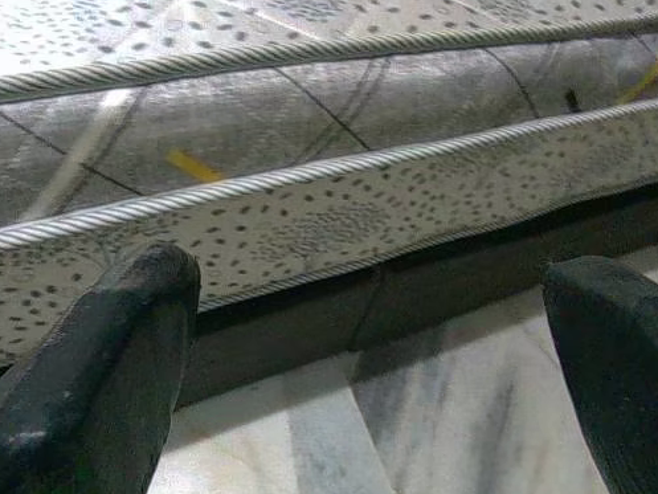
spatial distance the pale marble floor at (x=433, y=466) to the spot at (x=310, y=417): 0.155 m.
farther from viewpoint the spot at (x=649, y=164) vs the spot at (x=633, y=298): The spot at (x=649, y=164).
the pale marble floor at (x=433, y=466) camera depth: 0.629 m.
foreground pick, the spot at (x=335, y=158) vs the spot at (x=587, y=420): The spot at (x=587, y=420).
distance camera to the spot at (x=412, y=465): 0.625 m.
sensor-to-spot at (x=310, y=417) distance: 0.629 m.
